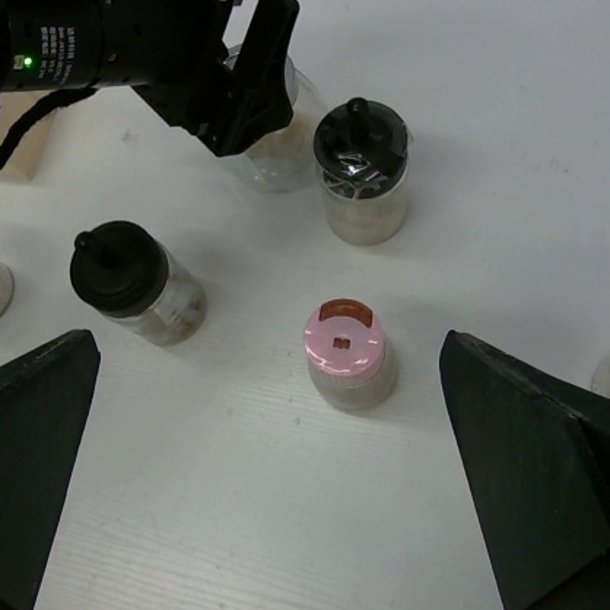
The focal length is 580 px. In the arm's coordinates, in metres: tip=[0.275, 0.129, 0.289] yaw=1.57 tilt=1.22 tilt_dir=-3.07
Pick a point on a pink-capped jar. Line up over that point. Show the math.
Pink-capped jar: pixel (352, 365)
Where the gripper would land: (348, 430)
Offset right in the picture ≈ 0.011 m
Offset up in the picture ≈ 0.028 m
Picture right, in the arm's axes = (cos(yaw), sin(yaw)) = (cos(1.57), sin(1.57)) = (0.001, 1.000)
Picture up, in the arm's axes = (-sin(yaw), cos(yaw)) = (-1.000, 0.001)
Move = offset right × picture right + offset up × picture up = 0.011 × (0.001, 1.000) + 0.028 × (-1.000, 0.001) = (-0.028, 0.011) m
Goal = tip + move = (0.275, 0.129) + (-0.028, 0.011) = (0.247, 0.140) m
Length of the move = √((-0.028)² + 0.011²) = 0.030 m
Lined up already (within 0.02 m)? 0.030 ≥ 0.02, so no
